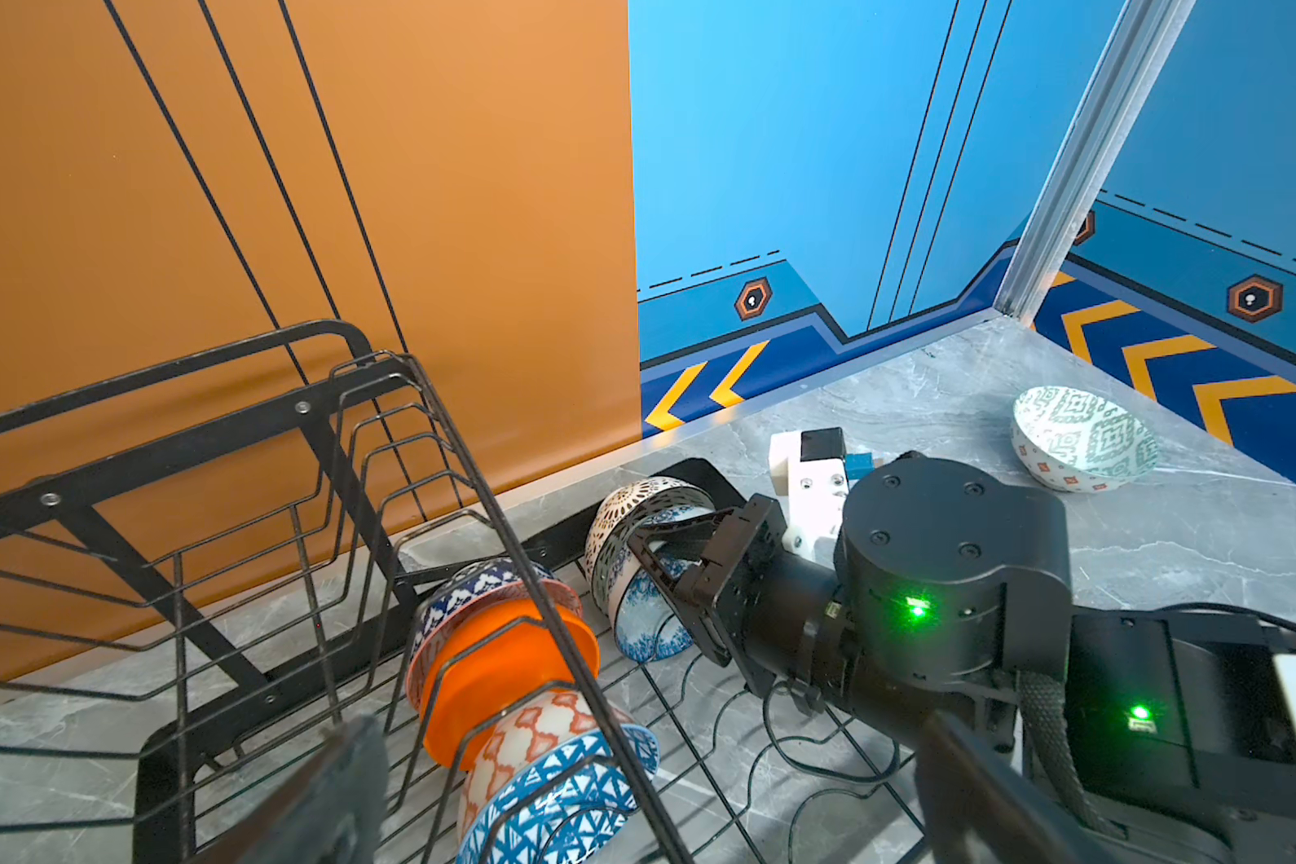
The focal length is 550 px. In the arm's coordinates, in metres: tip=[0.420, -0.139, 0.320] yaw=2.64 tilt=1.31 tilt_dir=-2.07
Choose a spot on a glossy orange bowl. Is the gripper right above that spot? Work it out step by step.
Glossy orange bowl: at (513, 661)
Where the gripper would land: (651, 850)
Gap right in the image ~ -0.081 m
Gap up in the image ~ 0.121 m
Image right, in the arm's axes = (cos(yaw), sin(yaw)) = (cos(2.64), sin(2.64)) = (-0.877, 0.481)
Image up, in the arm's axes = (-sin(yaw), cos(yaw)) = (-0.481, -0.877)
Move = gap right * image right + gap up * image up = -0.081 * (-0.877, 0.481) + 0.121 * (-0.481, -0.877) = (0.013, -0.145) m
Goal = tip + move = (0.420, -0.139) + (0.013, -0.145) = (0.433, -0.284) m
Distance to move = sqrt(0.013**2 + (-0.145)**2) = 0.146 m
Lined up (within 0.02 m)? 0.146 >= 0.02, so no
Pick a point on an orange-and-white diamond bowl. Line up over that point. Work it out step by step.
Orange-and-white diamond bowl: at (537, 738)
Where the gripper would land: (651, 850)
Gap right in the image ~ -0.058 m
Gap up in the image ~ 0.074 m
Image right, in the arm's axes = (cos(yaw), sin(yaw)) = (cos(2.64), sin(2.64)) = (-0.877, 0.481)
Image up, in the arm's axes = (-sin(yaw), cos(yaw)) = (-0.481, -0.877)
Move = gap right * image right + gap up * image up = -0.058 * (-0.877, 0.481) + 0.074 * (-0.481, -0.877) = (0.015, -0.093) m
Goal = tip + move = (0.420, -0.139) + (0.015, -0.093) = (0.435, -0.232) m
Distance to move = sqrt(0.015**2 + (-0.093)**2) = 0.094 m
Lined up before moving (within 0.02 m)? 0.094 >= 0.02, so no
